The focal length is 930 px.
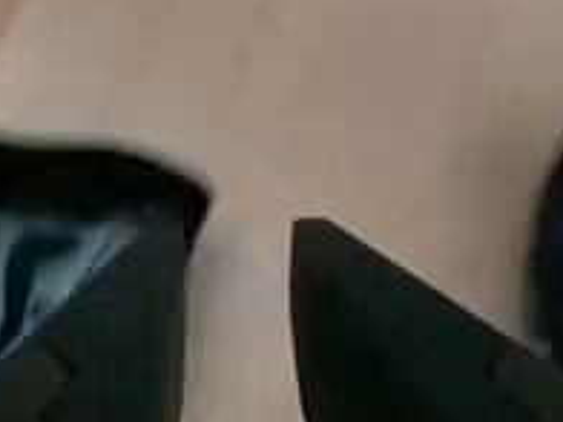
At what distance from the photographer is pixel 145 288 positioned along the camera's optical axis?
87 mm

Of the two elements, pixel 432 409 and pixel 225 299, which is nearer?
pixel 432 409

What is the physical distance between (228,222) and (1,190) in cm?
6.7

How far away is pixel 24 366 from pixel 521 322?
224 mm

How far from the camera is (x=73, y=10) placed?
0.958 ft

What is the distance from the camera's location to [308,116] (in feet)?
0.944

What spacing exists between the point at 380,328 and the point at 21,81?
0.229 metres

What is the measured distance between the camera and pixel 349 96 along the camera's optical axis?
290 mm

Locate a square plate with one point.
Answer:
(4, 268)

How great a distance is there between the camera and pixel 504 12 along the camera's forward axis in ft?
0.978

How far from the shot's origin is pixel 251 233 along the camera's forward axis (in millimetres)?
278

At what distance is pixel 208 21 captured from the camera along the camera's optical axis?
29.3cm

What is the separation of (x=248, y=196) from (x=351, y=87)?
0.154ft

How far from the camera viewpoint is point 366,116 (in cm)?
28.9

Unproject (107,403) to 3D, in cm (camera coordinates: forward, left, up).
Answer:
(6.7, 1.3, -1.4)

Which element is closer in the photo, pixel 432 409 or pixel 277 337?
pixel 432 409

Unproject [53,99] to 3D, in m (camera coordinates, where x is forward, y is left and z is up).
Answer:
(0.284, 0.072, 0.035)

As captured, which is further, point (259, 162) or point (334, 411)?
point (259, 162)
